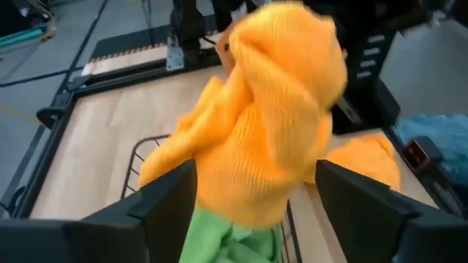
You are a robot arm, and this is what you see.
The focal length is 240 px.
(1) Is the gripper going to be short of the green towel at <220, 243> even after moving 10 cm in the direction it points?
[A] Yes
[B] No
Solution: A
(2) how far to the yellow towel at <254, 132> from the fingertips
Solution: 2.6 cm.
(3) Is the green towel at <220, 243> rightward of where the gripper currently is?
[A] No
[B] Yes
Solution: A
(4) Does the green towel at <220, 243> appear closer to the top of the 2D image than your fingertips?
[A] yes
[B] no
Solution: B
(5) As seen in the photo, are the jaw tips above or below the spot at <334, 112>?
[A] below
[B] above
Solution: A
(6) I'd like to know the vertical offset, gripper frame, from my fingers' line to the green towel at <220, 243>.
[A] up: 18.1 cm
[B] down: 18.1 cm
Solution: B
